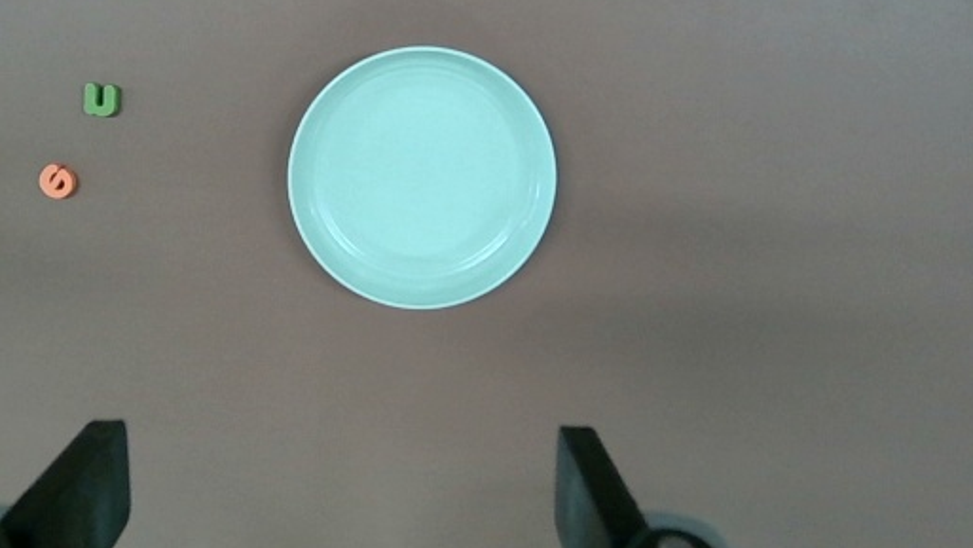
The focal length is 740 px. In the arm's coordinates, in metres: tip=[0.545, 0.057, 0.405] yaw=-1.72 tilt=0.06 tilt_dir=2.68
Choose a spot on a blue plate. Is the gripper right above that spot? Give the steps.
Blue plate: at (423, 164)
Going straight down, the gripper lands at: (387, 162)
Gap right in the picture ≈ 0.027 m
Gap up in the picture ≈ -0.002 m
Picture right, in the arm's axes = (cos(yaw), sin(yaw)) = (cos(-1.72), sin(-1.72)) = (-0.149, -0.989)
Picture up, in the arm's axes = (-sin(yaw), cos(yaw)) = (0.989, -0.149)
Move = gap right × picture right + gap up × picture up = 0.027 × (-0.149, -0.989) + (-0.002) × (0.989, -0.149) = (-0.006, -0.026) m
Target = tip + move = (0.545, 0.057) + (-0.006, -0.026) = (0.539, 0.031) m
Distance to move = √((-0.006)² + (-0.026)²) = 0.027 m
Lined up (within 0.02 m)? 0.027 ≥ 0.02, so no
